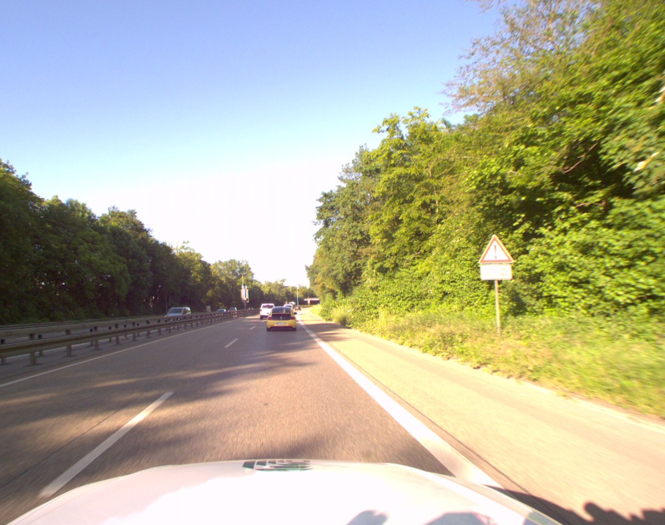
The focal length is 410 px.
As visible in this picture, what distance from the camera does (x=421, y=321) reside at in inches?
626

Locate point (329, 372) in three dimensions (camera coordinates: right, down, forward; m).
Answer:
(-0.13, 2.44, 9.09)

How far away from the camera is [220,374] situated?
863 cm

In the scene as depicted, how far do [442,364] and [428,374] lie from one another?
164cm

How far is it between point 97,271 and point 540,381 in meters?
43.2

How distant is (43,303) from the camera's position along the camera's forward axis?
35.4 meters

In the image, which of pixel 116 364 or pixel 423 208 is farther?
pixel 423 208

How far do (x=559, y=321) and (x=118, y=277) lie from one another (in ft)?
148

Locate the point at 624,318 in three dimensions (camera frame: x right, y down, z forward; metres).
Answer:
(6.60, 1.34, 10.61)

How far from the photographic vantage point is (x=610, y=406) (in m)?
6.42

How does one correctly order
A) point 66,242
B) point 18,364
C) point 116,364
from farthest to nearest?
point 66,242
point 18,364
point 116,364

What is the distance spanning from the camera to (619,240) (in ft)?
34.3

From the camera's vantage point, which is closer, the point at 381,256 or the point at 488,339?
the point at 488,339

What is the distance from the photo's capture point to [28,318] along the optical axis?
30254 mm

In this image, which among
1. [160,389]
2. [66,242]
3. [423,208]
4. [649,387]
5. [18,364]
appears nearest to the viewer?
[649,387]

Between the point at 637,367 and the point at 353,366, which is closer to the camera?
the point at 637,367

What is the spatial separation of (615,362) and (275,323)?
57.8 feet

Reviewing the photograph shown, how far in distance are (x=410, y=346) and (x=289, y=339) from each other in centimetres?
538

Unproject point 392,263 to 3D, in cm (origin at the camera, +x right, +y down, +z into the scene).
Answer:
(415, 17, 3160)

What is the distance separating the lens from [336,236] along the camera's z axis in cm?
4502

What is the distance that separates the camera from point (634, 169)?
1016cm

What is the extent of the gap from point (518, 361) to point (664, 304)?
3.76 meters

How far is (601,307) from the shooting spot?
37.2 feet
